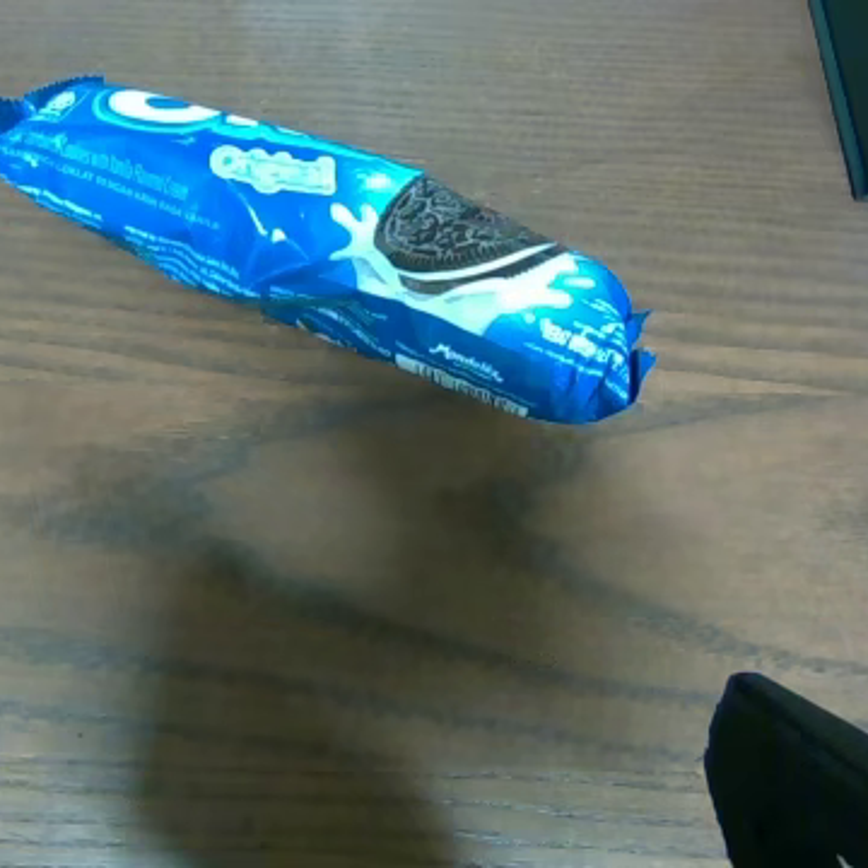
Which vertical way does the arm shift, in its camera's picture, to aim straight at the blue Oreo packet at <280, 218>? Go up to aim at the blue Oreo packet at <280, 218>.
Let me know the depth of the blue Oreo packet at <280, 218>. Measure in centimeters. Estimated at 19.4 centimeters.
distance left right from fingers to the blue Oreo packet at <280, 218>, in centimeters? Estimate: 1.5 centimeters left.
